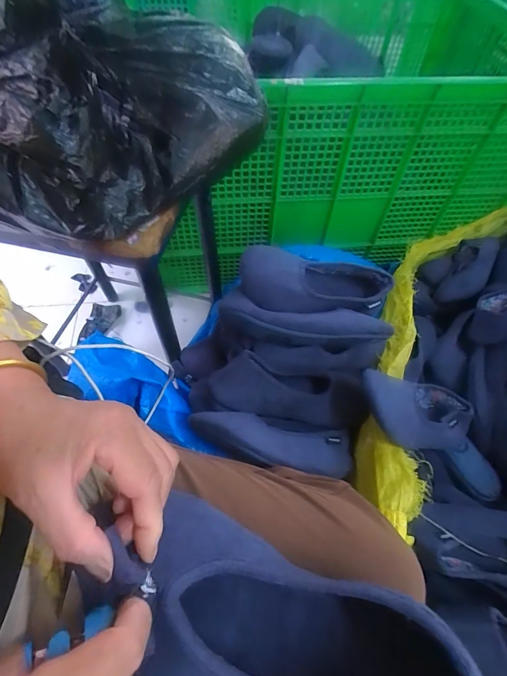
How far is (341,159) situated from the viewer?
0.752 m

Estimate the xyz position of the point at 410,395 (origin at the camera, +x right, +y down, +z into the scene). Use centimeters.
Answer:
(21.6, 7.9, 47.4)

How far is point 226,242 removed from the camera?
2.933 feet

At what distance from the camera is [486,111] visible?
27.40 inches

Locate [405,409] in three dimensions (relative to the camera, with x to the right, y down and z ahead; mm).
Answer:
(203, 95, 461)

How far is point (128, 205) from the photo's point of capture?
379mm

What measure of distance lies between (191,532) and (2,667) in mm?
105

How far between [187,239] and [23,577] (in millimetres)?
767

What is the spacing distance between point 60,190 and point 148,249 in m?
0.102

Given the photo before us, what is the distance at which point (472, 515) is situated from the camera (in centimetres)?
49.7

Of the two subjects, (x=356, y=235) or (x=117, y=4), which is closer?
(x=117, y=4)

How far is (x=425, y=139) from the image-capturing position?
0.740 meters

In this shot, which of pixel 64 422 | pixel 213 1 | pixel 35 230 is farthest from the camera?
pixel 213 1

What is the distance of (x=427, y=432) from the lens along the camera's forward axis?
475mm

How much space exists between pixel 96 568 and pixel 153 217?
342 mm

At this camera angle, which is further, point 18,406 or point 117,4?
point 117,4

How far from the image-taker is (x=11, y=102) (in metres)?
0.280

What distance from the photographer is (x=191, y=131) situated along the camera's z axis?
0.415 metres

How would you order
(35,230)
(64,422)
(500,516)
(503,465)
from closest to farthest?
(64,422) → (35,230) → (500,516) → (503,465)

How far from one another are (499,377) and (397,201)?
48.3cm

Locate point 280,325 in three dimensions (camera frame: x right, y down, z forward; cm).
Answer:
(3.7, -1.7, 46.0)

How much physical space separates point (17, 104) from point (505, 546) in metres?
0.749

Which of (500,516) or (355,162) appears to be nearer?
(500,516)
